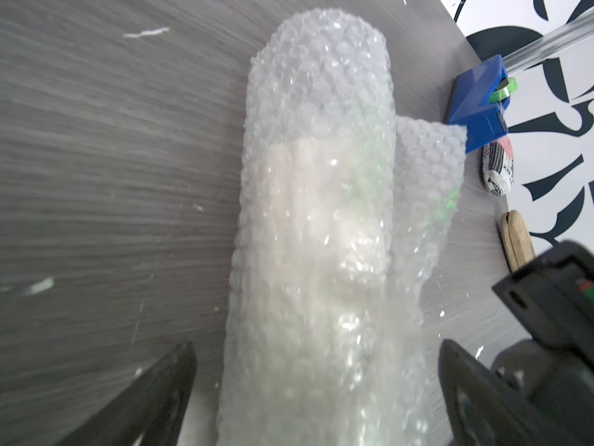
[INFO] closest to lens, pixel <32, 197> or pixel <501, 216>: Pixel <32, 197>.
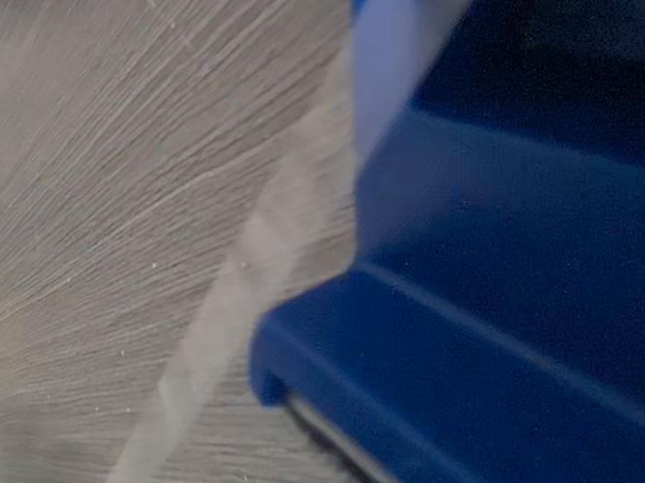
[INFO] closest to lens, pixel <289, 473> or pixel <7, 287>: Pixel <289, 473>.
